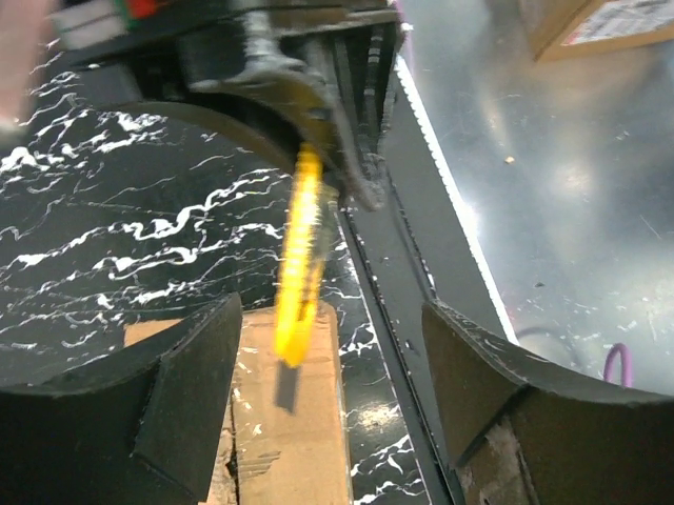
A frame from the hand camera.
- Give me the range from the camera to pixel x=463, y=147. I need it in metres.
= 0.494
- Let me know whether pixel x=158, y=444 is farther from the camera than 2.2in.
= yes
